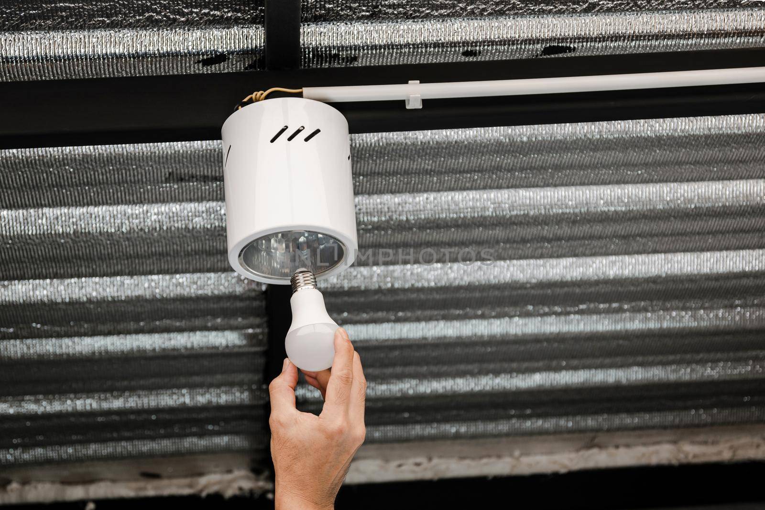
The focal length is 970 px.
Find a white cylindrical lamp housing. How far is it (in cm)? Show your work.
Location: (288, 189)
Edge pixels: (283, 98), (288, 283)
Apparent size = sqrt((288 - 283)^2 + (283 - 98)^2) = 185 px
Physical size: about 21.0 cm
Depth = focal length * physical size / apparent size = 970 * 21.0 / 185 = 110.1 cm
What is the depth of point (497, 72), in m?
1.27
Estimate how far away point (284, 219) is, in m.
1.06
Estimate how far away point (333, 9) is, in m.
1.29
